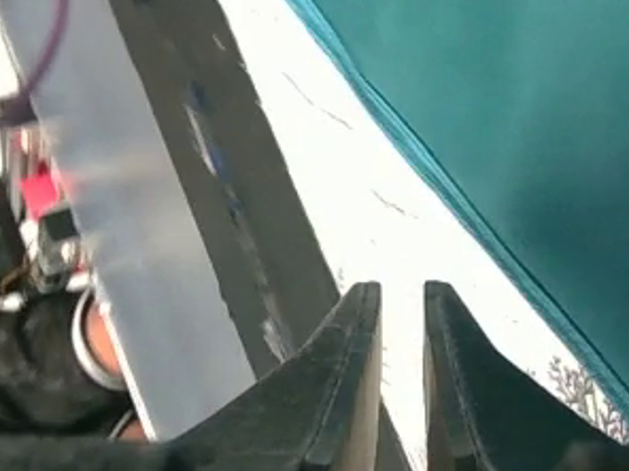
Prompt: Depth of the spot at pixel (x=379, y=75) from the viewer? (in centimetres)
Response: About 19.3 centimetres.

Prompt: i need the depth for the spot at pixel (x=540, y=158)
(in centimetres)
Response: The depth is 14.9 centimetres.

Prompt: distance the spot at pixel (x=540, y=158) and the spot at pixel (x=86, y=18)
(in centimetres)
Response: Estimated: 35.4 centimetres.

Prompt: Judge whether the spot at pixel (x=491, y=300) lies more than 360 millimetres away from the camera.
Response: no

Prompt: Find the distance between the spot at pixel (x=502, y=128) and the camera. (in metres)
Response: I'd say 0.156 metres.

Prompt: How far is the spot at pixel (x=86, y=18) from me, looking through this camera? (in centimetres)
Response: I'd say 44.9 centimetres.

